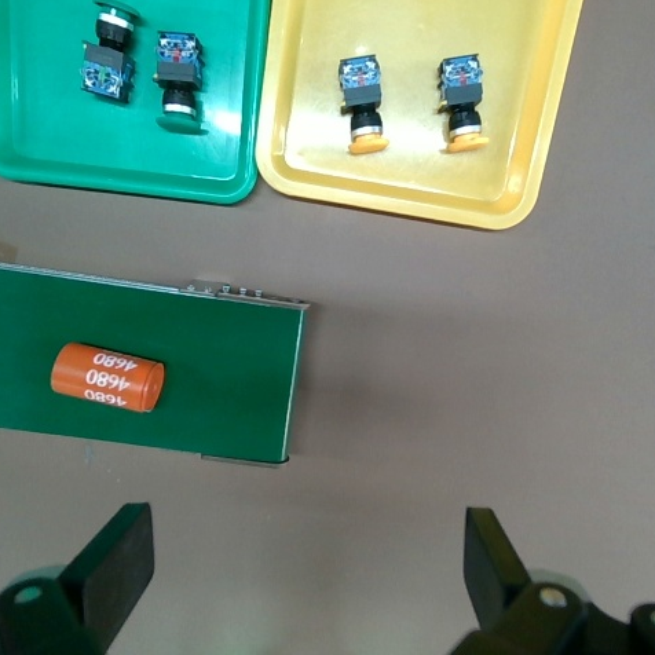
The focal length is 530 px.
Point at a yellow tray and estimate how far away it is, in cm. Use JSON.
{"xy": [485, 187], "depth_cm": 52.2}
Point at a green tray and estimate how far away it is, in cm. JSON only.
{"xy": [44, 131], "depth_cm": 49.8}
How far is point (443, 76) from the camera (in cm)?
47.6
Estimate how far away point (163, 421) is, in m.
0.492
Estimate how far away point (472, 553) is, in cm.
13.8
